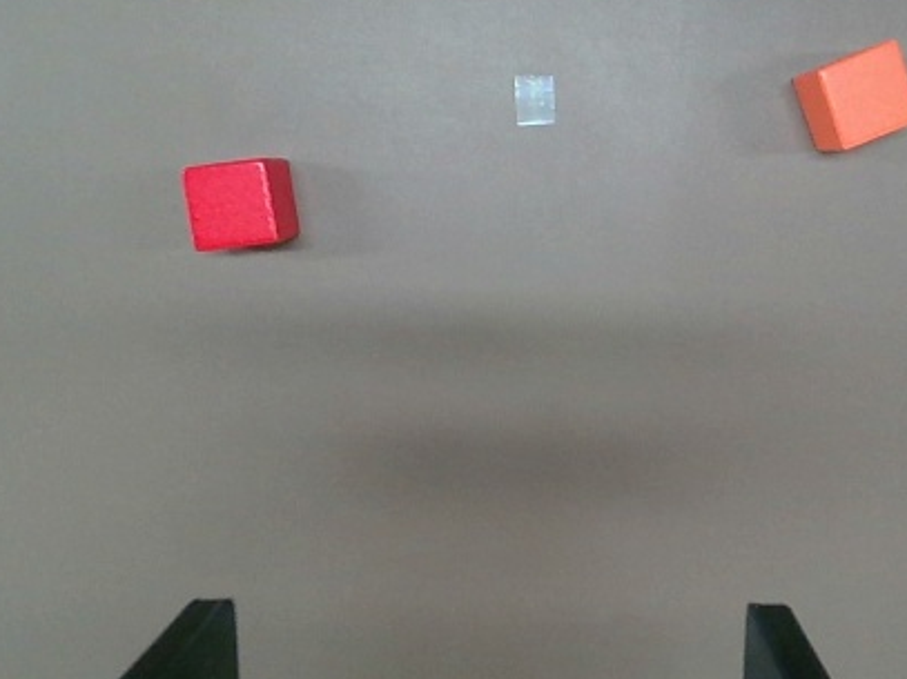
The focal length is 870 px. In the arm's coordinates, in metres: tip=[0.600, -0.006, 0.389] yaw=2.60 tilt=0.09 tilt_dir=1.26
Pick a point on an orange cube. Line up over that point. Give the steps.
Orange cube: pixel (856, 99)
Where the gripper would land: (519, 287)
Error right in the image ≈ 0.197 m
Error up in the image ≈ 0.113 m
Image right, in the arm's axes = (cos(yaw), sin(yaw)) = (cos(2.60), sin(2.60)) = (-0.857, 0.516)
Image up, in the arm's axes = (-sin(yaw), cos(yaw)) = (-0.516, -0.857)
Move = error right × image right + error up × image up = 0.197 × (-0.857, 0.516) + 0.113 × (-0.516, -0.857) = (-0.227, 0.005) m
New position = tip + move = (0.600, -0.006) + (-0.227, 0.005) = (0.373, -0.001) m
Length of the move = √((-0.227)² + 0.005²) = 0.227 m
Lined up to begin with (within 0.02 m)? 0.227 ≥ 0.02, so no
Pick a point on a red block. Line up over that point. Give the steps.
Red block: pixel (241, 208)
Where the gripper would land: (519, 287)
Error right in the image ≈ -0.157 m
Error up in the image ≈ 0.057 m
Image right, in the arm's axes = (cos(yaw), sin(yaw)) = (cos(2.60), sin(2.60)) = (-0.857, 0.516)
Image up, in the arm's axes = (-sin(yaw), cos(yaw)) = (-0.516, -0.857)
Move = error right × image right + error up × image up = -0.157 × (-0.857, 0.516) + 0.057 × (-0.516, -0.857) = (0.105, -0.130) m
New position = tip + move = (0.600, -0.006) + (0.105, -0.130) = (0.705, -0.136) m
Length of the move = √(0.105² + (-0.130)²) = 0.167 m
Lined up to begin with (within 0.02 m)? 0.167 ≥ 0.02, so no
